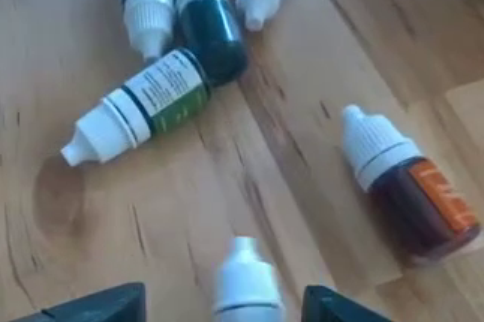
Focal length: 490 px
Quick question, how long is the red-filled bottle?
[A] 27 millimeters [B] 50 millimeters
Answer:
B
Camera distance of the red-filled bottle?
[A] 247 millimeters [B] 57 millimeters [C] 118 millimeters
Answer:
C
